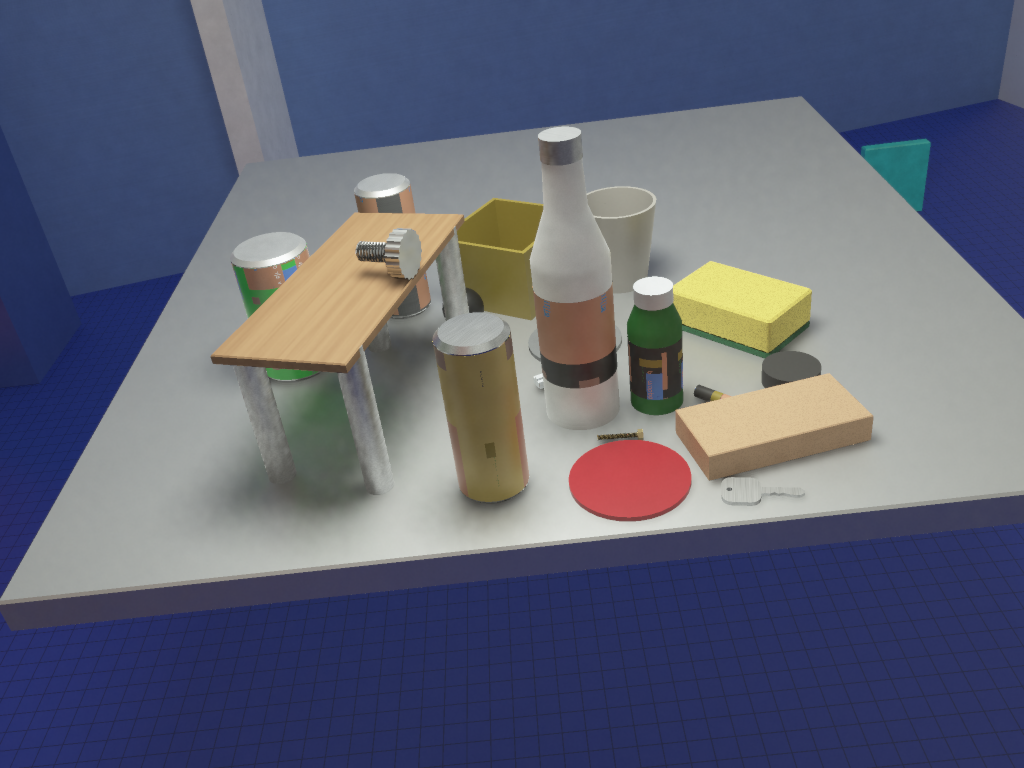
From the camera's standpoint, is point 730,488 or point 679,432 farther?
point 679,432

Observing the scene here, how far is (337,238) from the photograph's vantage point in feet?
2.68

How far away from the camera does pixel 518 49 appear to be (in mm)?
3275

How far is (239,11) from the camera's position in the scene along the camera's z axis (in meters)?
2.72

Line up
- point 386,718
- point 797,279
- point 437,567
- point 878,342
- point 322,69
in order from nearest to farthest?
point 437,567 < point 878,342 < point 797,279 < point 386,718 < point 322,69

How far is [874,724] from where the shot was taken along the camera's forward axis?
1554mm

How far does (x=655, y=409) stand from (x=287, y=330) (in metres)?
0.29

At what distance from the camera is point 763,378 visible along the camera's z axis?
2.552 feet

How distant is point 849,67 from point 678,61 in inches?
28.12

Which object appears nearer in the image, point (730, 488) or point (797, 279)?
point (730, 488)

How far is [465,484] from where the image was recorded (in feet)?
2.27

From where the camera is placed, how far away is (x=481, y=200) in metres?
1.18

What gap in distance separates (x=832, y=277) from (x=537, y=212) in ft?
0.97

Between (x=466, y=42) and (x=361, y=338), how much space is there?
278.6cm

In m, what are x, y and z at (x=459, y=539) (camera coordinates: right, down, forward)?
(-0.037, 0.109, 0.668)

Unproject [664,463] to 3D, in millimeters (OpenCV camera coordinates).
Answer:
(113, 59, 707)

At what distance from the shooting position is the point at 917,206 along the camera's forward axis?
3.10 m
